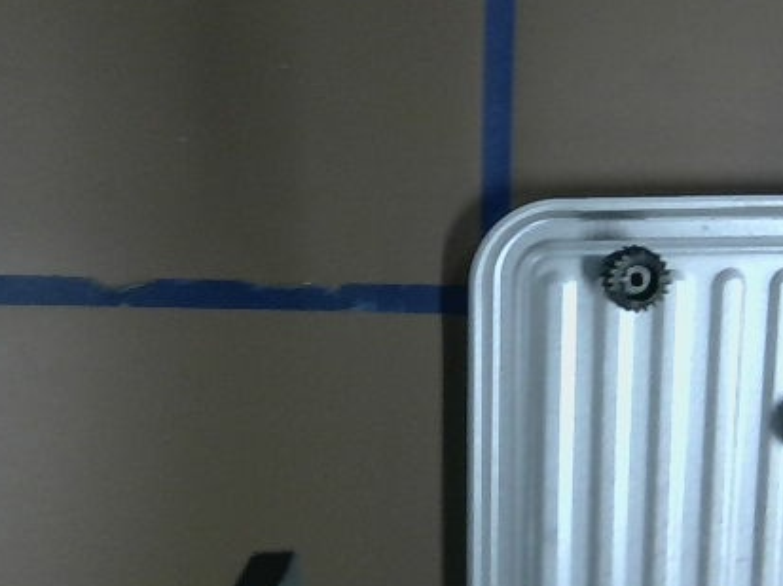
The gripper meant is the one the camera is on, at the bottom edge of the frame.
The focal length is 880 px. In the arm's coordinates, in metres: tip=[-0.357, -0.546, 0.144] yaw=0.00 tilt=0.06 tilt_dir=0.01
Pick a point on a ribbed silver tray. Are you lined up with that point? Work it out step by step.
Ribbed silver tray: at (655, 539)
Where the gripper would land: (512, 379)
Error right in the picture ≈ 0.050 m
Error up in the picture ≈ -0.061 m
Picture right, in the arm's axes = (cos(yaw), sin(yaw)) = (cos(0.00), sin(0.00)) = (1.000, 0.000)
Picture up, in the arm's axes = (-sin(yaw), cos(yaw)) = (0.000, 1.000)
Move = error right × picture right + error up × picture up = 0.050 × (1.000, 0.000) + (-0.061) × (0.000, 1.000) = (0.050, -0.061) m
New position = tip + move = (-0.357, -0.546) + (0.050, -0.061) = (-0.307, -0.607) m
Distance to move = √(0.050² + (-0.061)²) = 0.079 m
Lined up (within 0.02 m)? 0.079 ≥ 0.02, so no
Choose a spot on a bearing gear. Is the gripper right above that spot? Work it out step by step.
Bearing gear: at (634, 277)
Where the gripper would land: (512, 379)
Error right in the picture ≈ 0.040 m
Error up in the picture ≈ 0.035 m
Picture right, in the arm's axes = (cos(yaw), sin(yaw)) = (cos(0.00), sin(0.00)) = (1.000, 0.000)
Picture up, in the arm's axes = (-sin(yaw), cos(yaw)) = (0.000, 1.000)
Move = error right × picture right + error up × picture up = 0.040 × (1.000, 0.000) + 0.035 × (0.000, 1.000) = (0.040, 0.035) m
New position = tip + move = (-0.357, -0.546) + (0.040, 0.035) = (-0.317, -0.511) m
Distance to move = √(0.040² + 0.035²) = 0.053 m
Lined up (within 0.02 m)? 0.053 ≥ 0.02, so no
